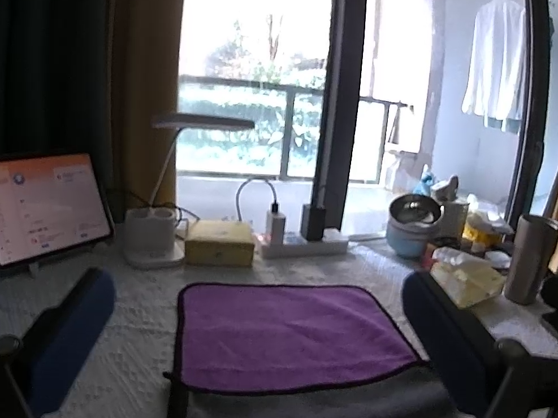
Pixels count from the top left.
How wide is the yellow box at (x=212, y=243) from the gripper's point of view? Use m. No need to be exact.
That'd be about 0.12 m.

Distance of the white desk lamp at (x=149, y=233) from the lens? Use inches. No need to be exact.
23 in.

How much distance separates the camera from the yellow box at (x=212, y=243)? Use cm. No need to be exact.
Roughly 58 cm from the viewpoint.

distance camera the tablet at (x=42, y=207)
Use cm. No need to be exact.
Looks like 49 cm.

